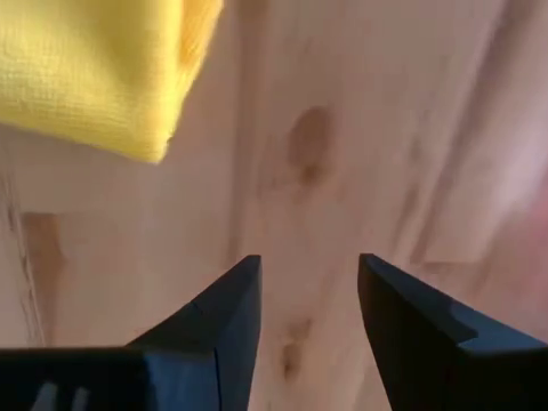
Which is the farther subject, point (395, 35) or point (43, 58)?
point (395, 35)

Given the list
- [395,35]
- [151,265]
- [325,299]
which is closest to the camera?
[395,35]

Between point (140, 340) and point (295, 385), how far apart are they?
0.188 m

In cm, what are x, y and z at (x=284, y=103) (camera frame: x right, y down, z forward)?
(0.4, -3.9, 14.3)

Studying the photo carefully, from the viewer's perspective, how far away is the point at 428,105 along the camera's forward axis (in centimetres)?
15.4

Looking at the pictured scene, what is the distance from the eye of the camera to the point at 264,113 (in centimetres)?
14.4

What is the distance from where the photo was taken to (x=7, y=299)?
160mm

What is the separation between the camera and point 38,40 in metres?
0.115

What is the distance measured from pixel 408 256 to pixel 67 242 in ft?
0.526

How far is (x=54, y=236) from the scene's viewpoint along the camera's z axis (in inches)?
5.94

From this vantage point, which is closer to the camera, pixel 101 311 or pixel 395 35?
pixel 395 35

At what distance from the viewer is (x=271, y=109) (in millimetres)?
143

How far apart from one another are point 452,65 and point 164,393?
0.518ft

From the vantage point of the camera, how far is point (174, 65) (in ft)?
0.409

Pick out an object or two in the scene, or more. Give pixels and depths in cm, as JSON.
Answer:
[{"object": "yellow towel", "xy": [80, 69], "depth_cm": 12.0}]

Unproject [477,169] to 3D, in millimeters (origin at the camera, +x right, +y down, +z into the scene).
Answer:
(97, -17, 174)

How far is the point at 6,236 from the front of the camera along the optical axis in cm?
14.7

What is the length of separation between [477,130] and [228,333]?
0.152 metres
